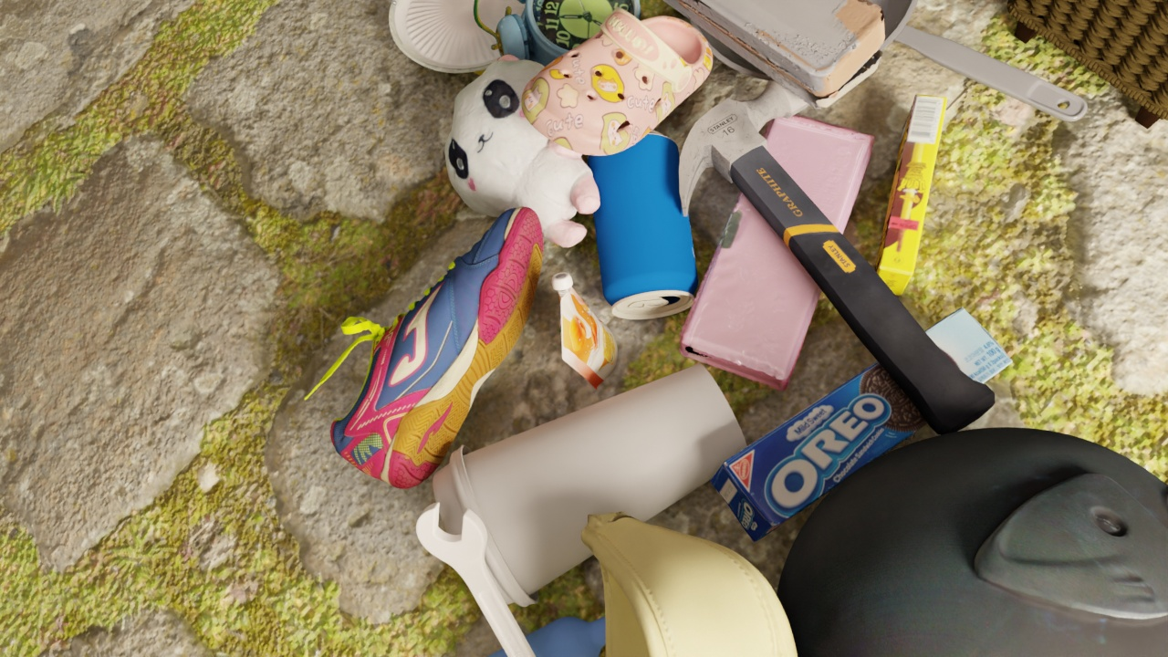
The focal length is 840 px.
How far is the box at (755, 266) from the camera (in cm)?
67.7
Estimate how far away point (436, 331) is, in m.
0.609
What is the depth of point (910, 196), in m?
0.653
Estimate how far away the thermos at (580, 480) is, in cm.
64.6
